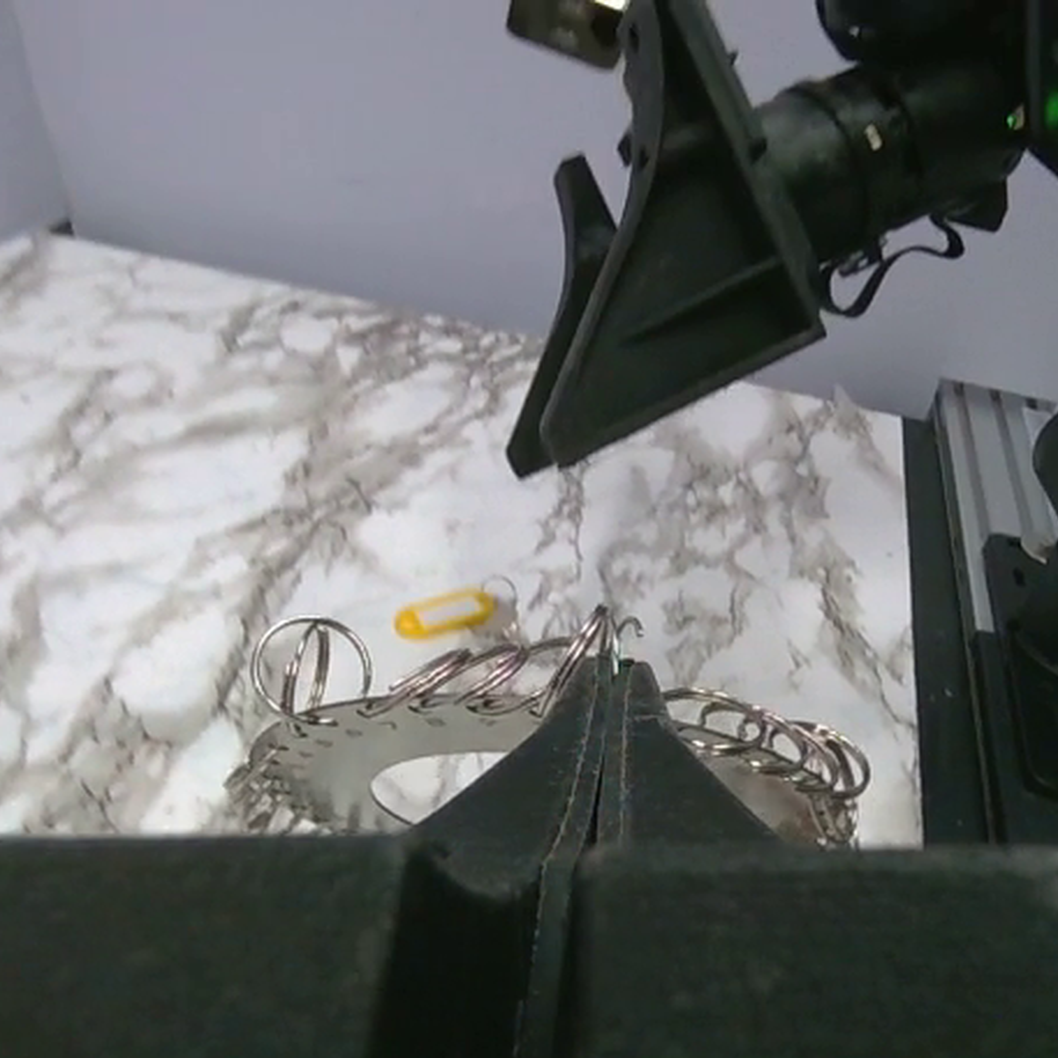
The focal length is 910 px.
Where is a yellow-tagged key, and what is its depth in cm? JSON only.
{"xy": [452, 612], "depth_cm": 44.5}
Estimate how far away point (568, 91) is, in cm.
63.2
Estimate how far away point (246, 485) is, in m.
0.505
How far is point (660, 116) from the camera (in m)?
0.232
